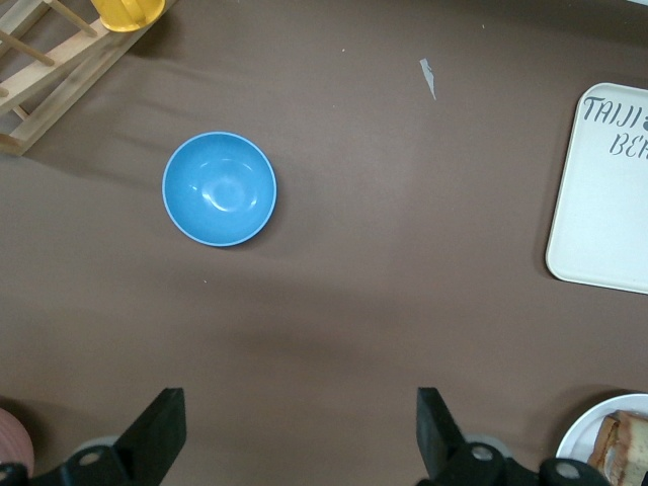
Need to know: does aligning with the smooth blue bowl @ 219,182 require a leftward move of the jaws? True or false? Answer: True
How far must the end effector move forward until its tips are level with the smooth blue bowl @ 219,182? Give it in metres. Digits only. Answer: 0.344
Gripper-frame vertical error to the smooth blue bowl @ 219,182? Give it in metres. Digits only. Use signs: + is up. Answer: 0.115
